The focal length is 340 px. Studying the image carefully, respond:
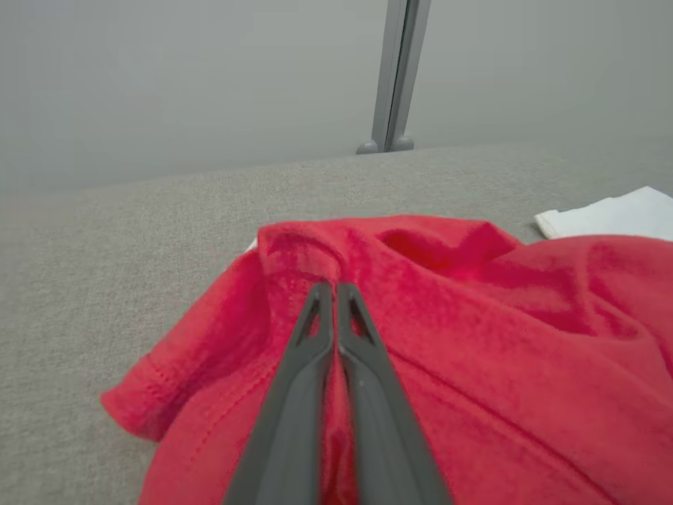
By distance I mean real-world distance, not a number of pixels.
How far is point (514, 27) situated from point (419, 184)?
471mm

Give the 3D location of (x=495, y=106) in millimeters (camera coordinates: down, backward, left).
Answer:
(-268, -639, -294)

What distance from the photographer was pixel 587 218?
0.23 m

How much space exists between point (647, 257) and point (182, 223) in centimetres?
24.7

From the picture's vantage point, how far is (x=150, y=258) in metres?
0.20

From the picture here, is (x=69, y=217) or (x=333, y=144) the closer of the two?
(x=69, y=217)

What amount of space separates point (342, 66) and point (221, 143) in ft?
0.69

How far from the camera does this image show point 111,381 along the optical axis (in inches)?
5.38

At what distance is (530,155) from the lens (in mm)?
328

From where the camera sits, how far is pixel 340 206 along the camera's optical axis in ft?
0.79

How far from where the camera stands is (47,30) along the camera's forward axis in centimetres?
38.9

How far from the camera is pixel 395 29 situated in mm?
504

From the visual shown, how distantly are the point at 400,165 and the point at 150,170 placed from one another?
1.329ft

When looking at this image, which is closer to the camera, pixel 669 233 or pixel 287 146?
pixel 669 233

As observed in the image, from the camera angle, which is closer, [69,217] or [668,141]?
[69,217]

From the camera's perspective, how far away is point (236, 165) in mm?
558

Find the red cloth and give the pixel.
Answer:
(524,350)

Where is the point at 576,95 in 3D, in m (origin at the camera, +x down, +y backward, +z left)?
(-0.306, -0.660, -0.465)
